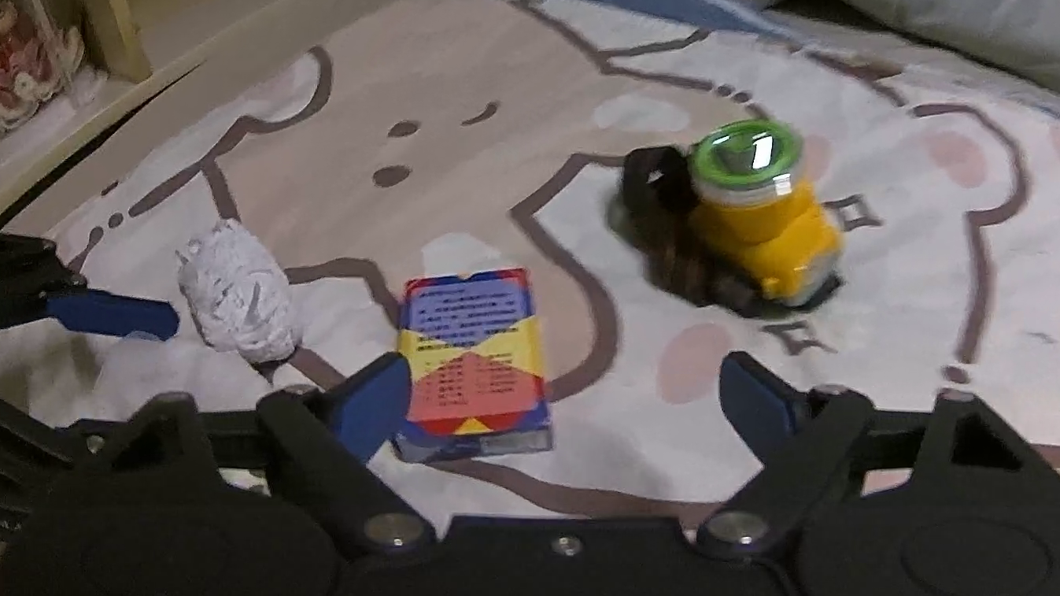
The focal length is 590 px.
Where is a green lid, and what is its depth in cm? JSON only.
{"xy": [747, 157], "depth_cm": 24.8}
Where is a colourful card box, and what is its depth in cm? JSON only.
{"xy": [468, 331], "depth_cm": 24.4}
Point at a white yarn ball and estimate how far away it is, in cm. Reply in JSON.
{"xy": [232, 281], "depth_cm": 22.2}
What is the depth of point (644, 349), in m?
0.25
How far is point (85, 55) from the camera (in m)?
0.46
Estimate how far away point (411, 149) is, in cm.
35.9
